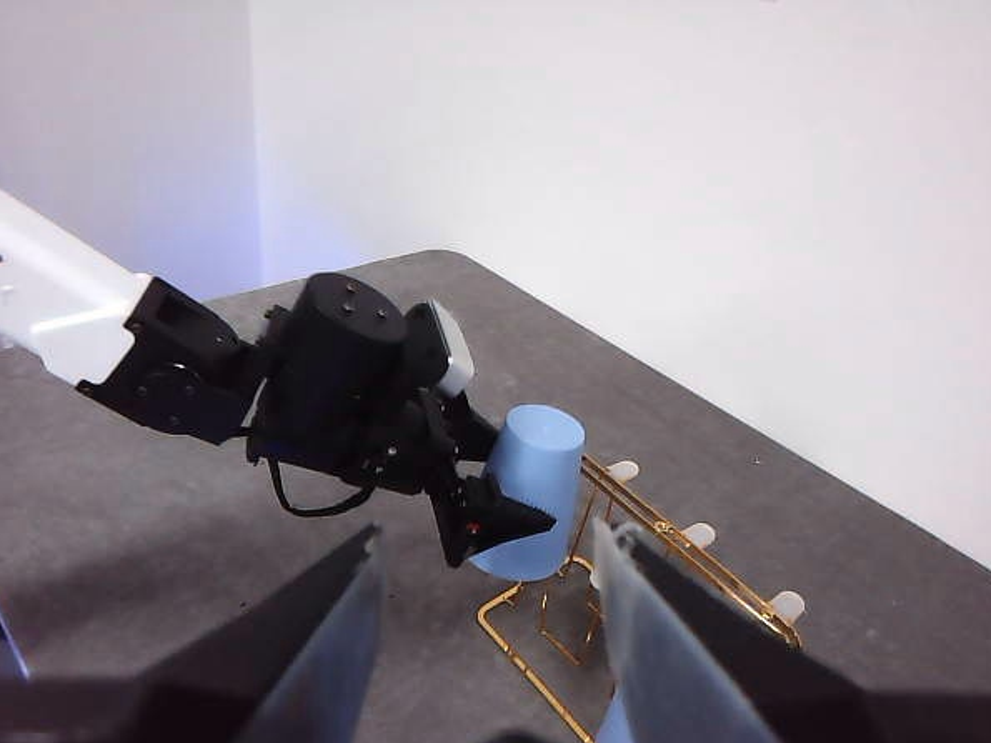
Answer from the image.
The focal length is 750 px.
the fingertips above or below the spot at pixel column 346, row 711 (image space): Above.
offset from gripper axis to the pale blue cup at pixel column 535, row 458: Right by 0.017 meters / down by 0.116 meters.
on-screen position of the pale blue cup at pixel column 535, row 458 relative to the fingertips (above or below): Above.
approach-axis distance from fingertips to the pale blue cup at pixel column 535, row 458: 0.283 meters.
